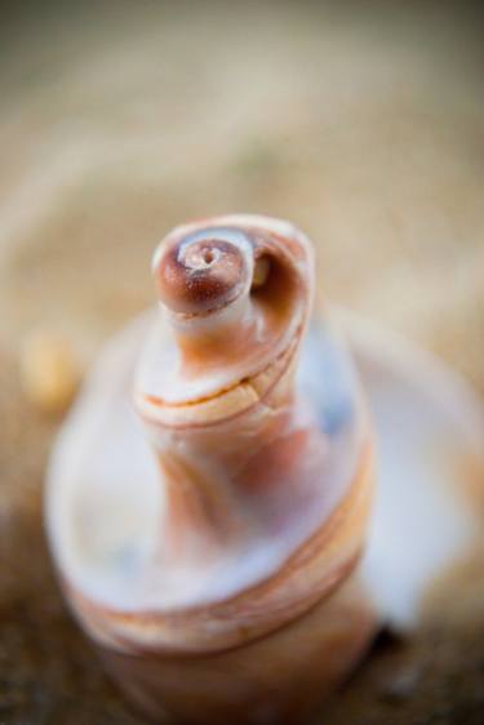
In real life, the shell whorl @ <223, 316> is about 10 mm long.
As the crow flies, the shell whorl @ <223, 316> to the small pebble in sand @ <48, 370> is 37 mm.
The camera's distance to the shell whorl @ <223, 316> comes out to 53 mm.
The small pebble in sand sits 87 mm from the camera.
